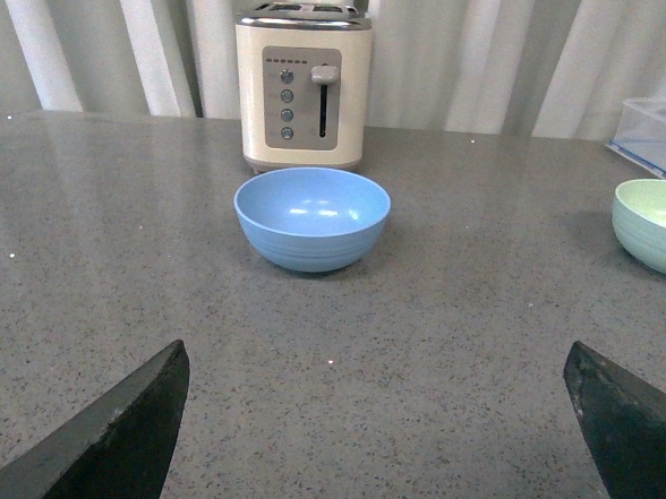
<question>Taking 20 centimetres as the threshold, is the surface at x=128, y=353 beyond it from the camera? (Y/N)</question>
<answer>Y.</answer>
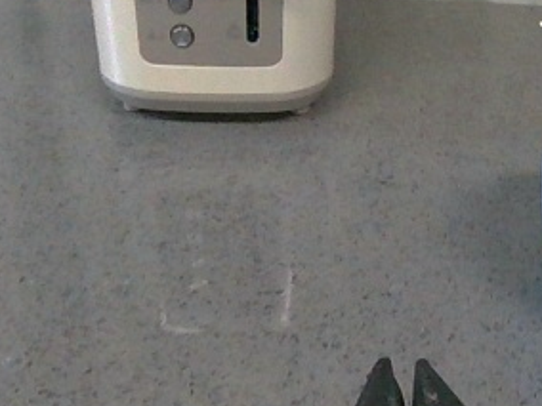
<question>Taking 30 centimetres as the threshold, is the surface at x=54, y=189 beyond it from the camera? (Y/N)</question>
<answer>Y.</answer>
